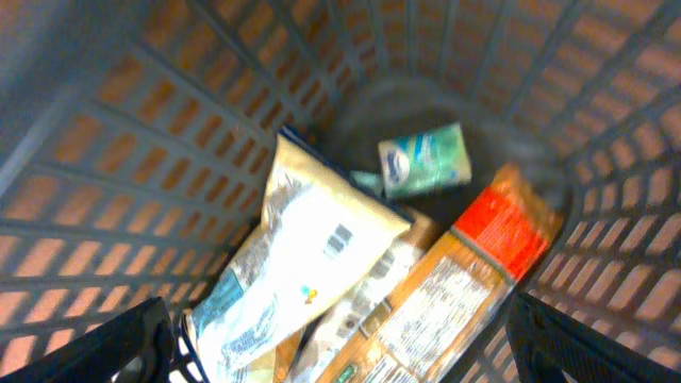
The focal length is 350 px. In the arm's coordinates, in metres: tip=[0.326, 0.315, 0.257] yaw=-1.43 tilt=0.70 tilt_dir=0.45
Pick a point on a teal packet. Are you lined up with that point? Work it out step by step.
Teal packet: at (424, 159)
Spot straight below the gripper: (397, 281)
Offset right in the picture ~ 0.024 m
Offset up in the picture ~ 0.105 m
Picture right, in the arm's axes = (cos(yaw), sin(yaw)) = (cos(-1.43), sin(-1.43)) = (0.140, -0.990)
Picture up, in the arm's axes = (-sin(yaw), cos(yaw)) = (0.990, 0.140)
Move = offset right * picture right + offset up * picture up = 0.024 * (0.140, -0.990) + 0.105 * (0.990, 0.140) = (0.107, -0.009) m
New position = tip + move = (0.326, 0.315) + (0.107, -0.009) = (0.433, 0.306) m
Distance to move = sqrt(0.107**2 + (-0.009)**2) = 0.107 m
Lined up (within 0.02 m)? 0.107 >= 0.02, so no
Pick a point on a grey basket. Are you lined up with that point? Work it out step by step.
Grey basket: at (154, 86)
Spot straight below the gripper: (397, 281)
Offset right in the picture ~ -0.110 m
Offset up in the picture ~ 0.103 m
Picture right, in the arm's axes = (cos(yaw), sin(yaw)) = (cos(-1.43), sin(-1.43)) = (0.140, -0.990)
Picture up, in the arm's axes = (-sin(yaw), cos(yaw)) = (0.990, 0.140)
Move = offset right * picture right + offset up * picture up = -0.110 * (0.140, -0.990) + 0.103 * (0.990, 0.140) = (0.087, 0.123) m
New position = tip + move = (0.326, 0.315) + (0.087, 0.123) = (0.413, 0.438) m
Distance to move = sqrt(0.087**2 + 0.123**2) = 0.151 m
Lined up (within 0.02 m)? 0.151 >= 0.02, so no
